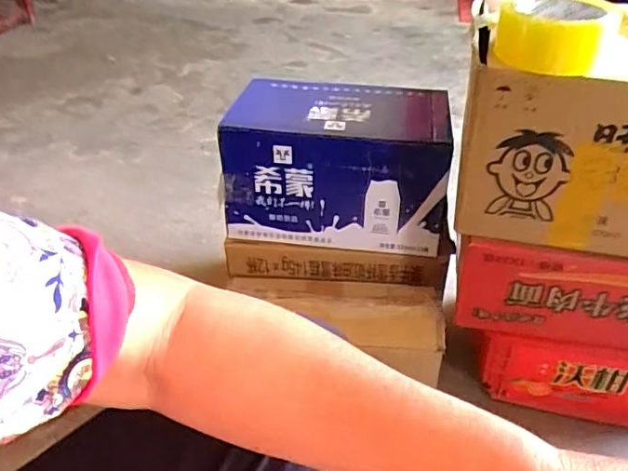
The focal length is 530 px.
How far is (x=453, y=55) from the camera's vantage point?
1.97 meters

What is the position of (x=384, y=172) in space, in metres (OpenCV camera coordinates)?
(0.095, -0.084, 0.709)

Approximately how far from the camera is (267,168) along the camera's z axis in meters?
0.72

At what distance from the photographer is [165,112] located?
5.125ft

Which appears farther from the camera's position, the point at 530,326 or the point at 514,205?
the point at 530,326

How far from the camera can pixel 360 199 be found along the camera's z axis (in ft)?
2.37

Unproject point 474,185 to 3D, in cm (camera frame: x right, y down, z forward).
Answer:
(17.8, -5.6, 58.2)

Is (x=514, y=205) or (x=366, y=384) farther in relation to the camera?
(x=514, y=205)

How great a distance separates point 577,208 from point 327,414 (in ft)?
1.42

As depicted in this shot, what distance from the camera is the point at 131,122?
155.0 centimetres

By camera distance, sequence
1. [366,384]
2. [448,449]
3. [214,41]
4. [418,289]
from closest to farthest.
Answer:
[448,449] → [366,384] → [418,289] → [214,41]

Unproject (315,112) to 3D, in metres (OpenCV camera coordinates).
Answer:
(0.003, -0.170, 0.731)

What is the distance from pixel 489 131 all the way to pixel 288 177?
28.3 cm

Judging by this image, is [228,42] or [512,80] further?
[228,42]

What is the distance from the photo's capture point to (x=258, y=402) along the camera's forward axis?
0.26 meters

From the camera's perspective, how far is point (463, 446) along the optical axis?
23.2cm

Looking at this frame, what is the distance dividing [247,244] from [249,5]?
5.938 ft

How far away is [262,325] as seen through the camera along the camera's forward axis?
0.28 m

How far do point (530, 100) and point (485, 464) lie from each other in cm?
38.7

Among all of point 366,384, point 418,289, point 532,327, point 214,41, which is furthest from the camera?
point 214,41

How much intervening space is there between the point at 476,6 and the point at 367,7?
1931mm

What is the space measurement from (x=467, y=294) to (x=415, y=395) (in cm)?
44.5

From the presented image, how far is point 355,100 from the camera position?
773mm
